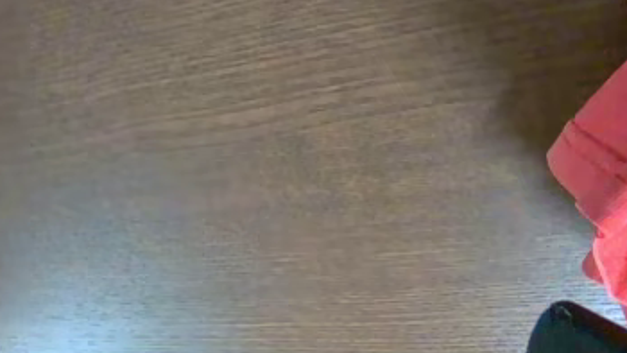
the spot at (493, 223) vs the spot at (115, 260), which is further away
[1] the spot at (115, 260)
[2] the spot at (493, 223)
[1] the spot at (115, 260)
